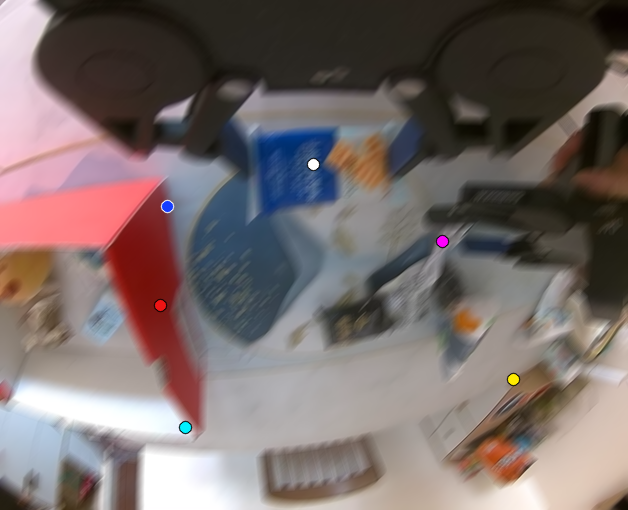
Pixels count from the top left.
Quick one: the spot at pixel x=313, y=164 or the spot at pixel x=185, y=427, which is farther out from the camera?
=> spot at pixel x=185, y=427
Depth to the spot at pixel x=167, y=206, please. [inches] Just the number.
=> 8.4
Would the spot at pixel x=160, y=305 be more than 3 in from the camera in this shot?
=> yes
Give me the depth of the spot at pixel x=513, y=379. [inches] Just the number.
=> 24.5
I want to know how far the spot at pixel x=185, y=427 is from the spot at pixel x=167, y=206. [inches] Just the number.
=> 8.1
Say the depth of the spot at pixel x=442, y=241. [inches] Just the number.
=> 11.1
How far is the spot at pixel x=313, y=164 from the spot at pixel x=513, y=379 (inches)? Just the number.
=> 33.4
